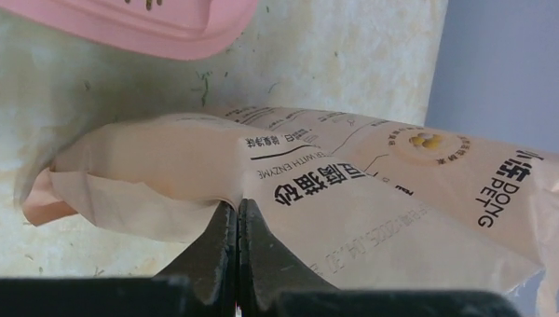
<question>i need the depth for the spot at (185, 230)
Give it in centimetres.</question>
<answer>18.0 cm</answer>
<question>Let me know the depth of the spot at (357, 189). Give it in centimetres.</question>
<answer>19.2 cm</answer>
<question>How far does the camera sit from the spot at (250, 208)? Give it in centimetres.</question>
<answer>13.3 cm</answer>
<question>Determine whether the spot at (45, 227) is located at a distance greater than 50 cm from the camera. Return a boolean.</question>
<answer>False</answer>
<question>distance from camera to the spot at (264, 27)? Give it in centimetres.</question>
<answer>42.0 cm</answer>
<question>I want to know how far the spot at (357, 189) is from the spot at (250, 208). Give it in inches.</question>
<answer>2.9 in</answer>
